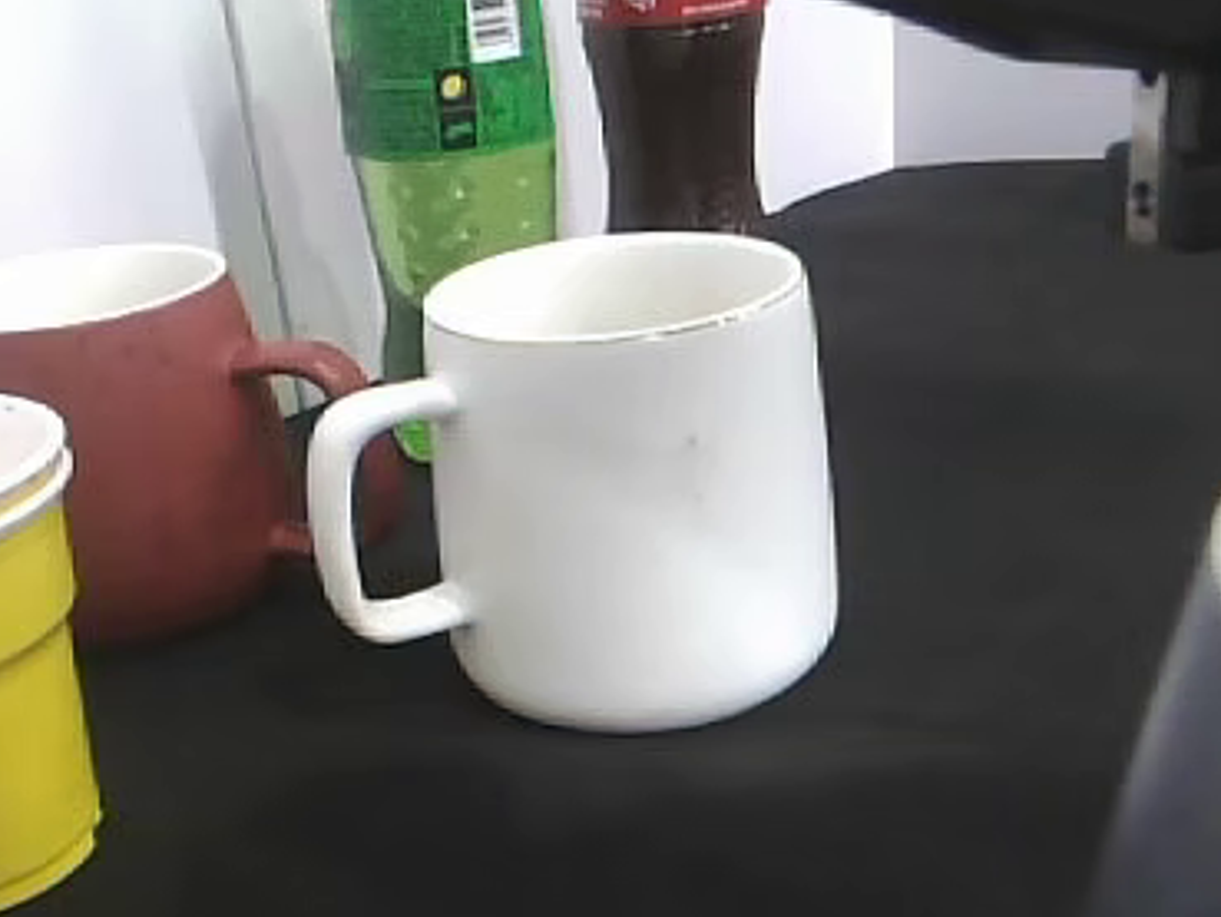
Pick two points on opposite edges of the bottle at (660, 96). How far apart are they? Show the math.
Physical span ≈ 5.2 cm
Opposite edges: (600, 96), (756, 96)
Span in pixels = 756 - 600 = 156 px
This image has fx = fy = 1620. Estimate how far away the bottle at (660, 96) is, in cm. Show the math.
Depth = focal length × physical span / span in pixels = 1620 × 5.2 / 156 = 54.0 cm
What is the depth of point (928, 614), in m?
0.373
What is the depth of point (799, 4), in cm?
78.1
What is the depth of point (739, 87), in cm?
54.8
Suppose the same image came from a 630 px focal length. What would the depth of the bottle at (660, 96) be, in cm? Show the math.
Depth = focal length × physical span / span in pixels = 630 × 5.2 / 156 = 21.0 cm
